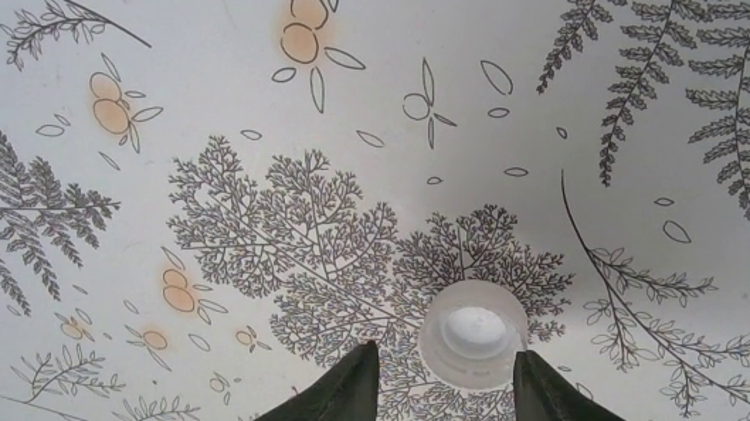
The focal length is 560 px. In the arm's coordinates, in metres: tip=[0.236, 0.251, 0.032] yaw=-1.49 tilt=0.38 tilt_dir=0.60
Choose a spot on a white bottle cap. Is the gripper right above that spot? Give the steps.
White bottle cap: at (475, 335)
Going straight down, the gripper lands at: (454, 332)
Error right in the image ≈ 0.006 m
Error up in the image ≈ 0.000 m
Image right, in the arm's axes = (cos(yaw), sin(yaw)) = (cos(-1.49), sin(-1.49)) = (0.081, -0.997)
Image up, in the arm's axes = (-sin(yaw), cos(yaw)) = (0.997, 0.081)
Move = error right × image right + error up × image up = 0.006 × (0.081, -0.997) + 0.000 × (0.997, 0.081) = (0.000, -0.006) m
Target = tip + move = (0.236, 0.251) + (0.000, -0.006) = (0.236, 0.245) m
Length of the move = √(0.000² + (-0.006)²) = 0.006 m
Lined up (within 0.02 m)? 0.006 < 0.02, so yes
